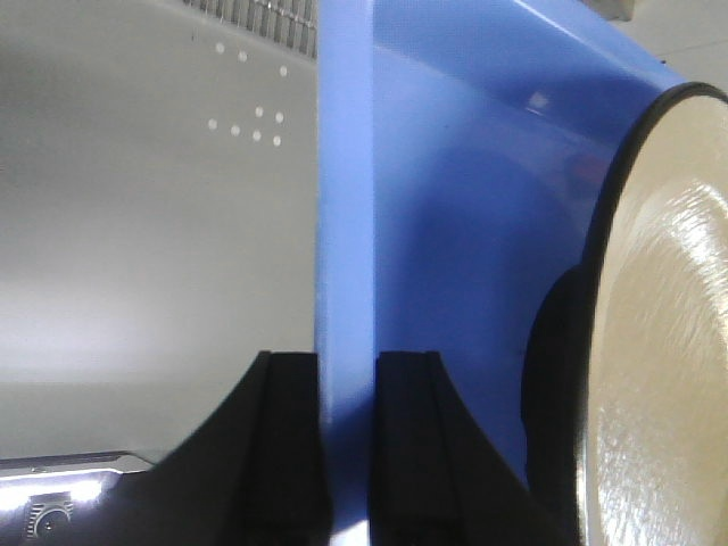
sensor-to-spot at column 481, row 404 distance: 0.185 m
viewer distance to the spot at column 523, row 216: 0.215 m
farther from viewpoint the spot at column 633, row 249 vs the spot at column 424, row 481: the spot at column 633, row 249
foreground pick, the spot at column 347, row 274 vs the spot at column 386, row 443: the spot at column 386, row 443
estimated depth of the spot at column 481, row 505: 0.069 m
